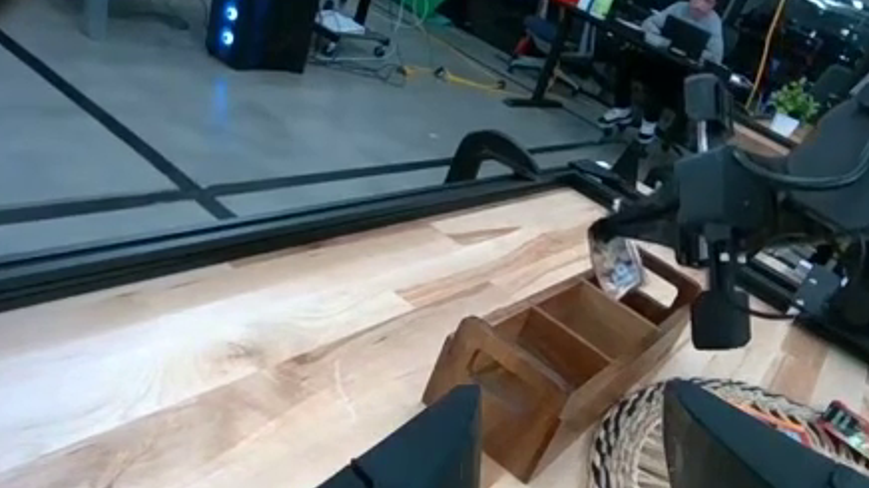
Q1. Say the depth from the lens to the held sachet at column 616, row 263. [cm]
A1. 49.1

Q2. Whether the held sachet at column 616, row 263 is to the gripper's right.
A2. Yes

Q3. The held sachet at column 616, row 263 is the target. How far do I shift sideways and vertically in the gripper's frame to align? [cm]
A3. 6.3 to the right, 8.4 down

